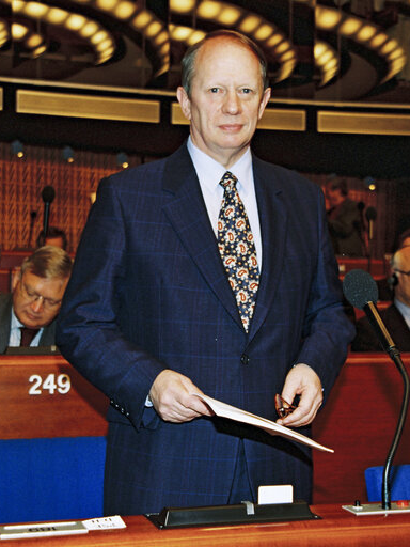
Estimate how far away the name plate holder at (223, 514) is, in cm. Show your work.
Opposite edges: (148, 520), (311, 510)
Physical size ≈ 26.3 cm
Apparent size = √((311 − 148)² + (520 − 510)²) = 163 px
Focal length ≈ 790 px
Distance = focal length × physical size ÷ apparent size = 790 × 26.3 ÷ 163 = 127.5 cm
